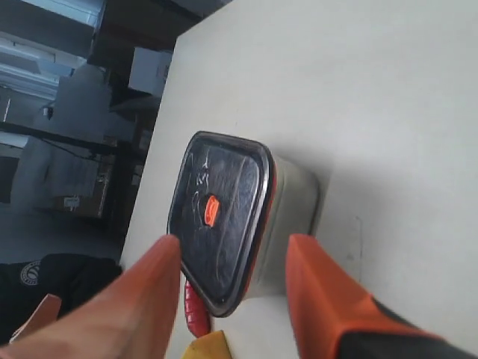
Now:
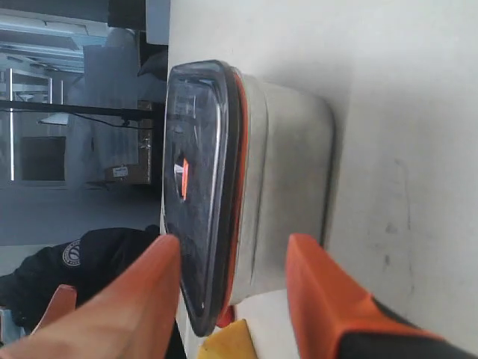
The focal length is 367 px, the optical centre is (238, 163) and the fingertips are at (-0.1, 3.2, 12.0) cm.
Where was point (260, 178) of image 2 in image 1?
[274, 217]
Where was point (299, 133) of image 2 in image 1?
[300, 193]
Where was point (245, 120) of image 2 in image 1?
[274, 181]
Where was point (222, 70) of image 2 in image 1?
[264, 149]
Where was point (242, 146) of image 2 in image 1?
[270, 196]
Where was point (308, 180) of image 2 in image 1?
[299, 224]
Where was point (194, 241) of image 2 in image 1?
[224, 253]
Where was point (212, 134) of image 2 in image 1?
[251, 186]
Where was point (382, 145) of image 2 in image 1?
[348, 207]
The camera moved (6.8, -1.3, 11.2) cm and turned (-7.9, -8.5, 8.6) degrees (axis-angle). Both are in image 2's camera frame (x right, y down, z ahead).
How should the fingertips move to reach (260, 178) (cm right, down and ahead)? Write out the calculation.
In image 1: (274, 217)
Lens distortion: small
With the camera's turn undone = (274, 217) rotated by (7.9, 8.5, -8.6) degrees = (334, 157)
Disparity in x = 334 - 260 = 74 px
Pixels from centre = 334 - 238 = 96 px
Depth = (focal length * move right - pixels from centre * move ahead) / disparity = (367 * 6.8 - 96 * 11.2) / 74 = (2495.6 - 1075.2) / 74 = 1420.4 / 74 = 19.2 cm
Right of the camera = (x - centre x) * depth / focal length = (260 - 238) * 19.2 / 367 = 1.2 cm
Down from the camera = (y - centre y) * depth / focal length = (178 - 163) * 19.2 / 367 = 0.8 cm
Offset = (right, down, depth) - fingertips = (1.2, 0.8, 19.2) - (-0.1, 3.2, 12.0) = (1.3, -2.4, 7.2) cm
Between the fingers? no
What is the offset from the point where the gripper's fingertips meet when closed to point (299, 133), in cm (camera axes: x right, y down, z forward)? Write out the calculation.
In image 1: (300, 193)
Lens distortion: small
With the camera's turn undone = (300, 193) rotated by (7.9, 8.5, -8.6) degrees = (358, 128)
Disparity in x = 358 - 299 = 59 px
Pixels from centre = 358 - 238 = 120 px
Depth = (focal length * move right - pixels from centre * move ahead) / disparity = (367 * 6.8 - 120 * 11.2) / 59 = (2495.6 - 1344) / 59 = 1151.6 / 59 = 19.5 cm
Right of the camera = (x - centre x) * depth / focal length = (299 - 238) * 19.5 / 367 = 3.2 cm
Down from the camera = (y - centre y) * depth / focal length = (133 - 163) * 19.5 / 367 = -1.6 cm
Offset = (right, down, depth) - fingertips = (3.2, -1.6, 19.5) - (-0.1, 3.2, 12.0) = (3.3, -4.8, 7.5) cm
Between the fingers? no
